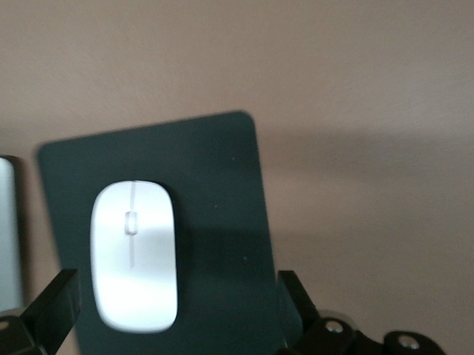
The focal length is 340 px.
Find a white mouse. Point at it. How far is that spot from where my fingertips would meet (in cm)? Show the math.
Where the fingertips would meet: at (178, 289), depth ≈ 16.4 cm
White mouse: at (132, 221), depth ≈ 22.9 cm
Ahead = object depth − fingertip depth = 22.9 − 16.4 = 6.5 cm
Right of the fingertips ≈ -3.6 cm
Down from the fingertips ≈ -2.2 cm
Straight-line distance = √(ahead² + right² + down²) = √(6.5² + (-3.6)² + (-2.2)²) = 7.7 cm
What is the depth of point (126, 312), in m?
0.24
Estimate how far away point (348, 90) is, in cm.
23.0
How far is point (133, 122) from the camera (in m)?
0.24
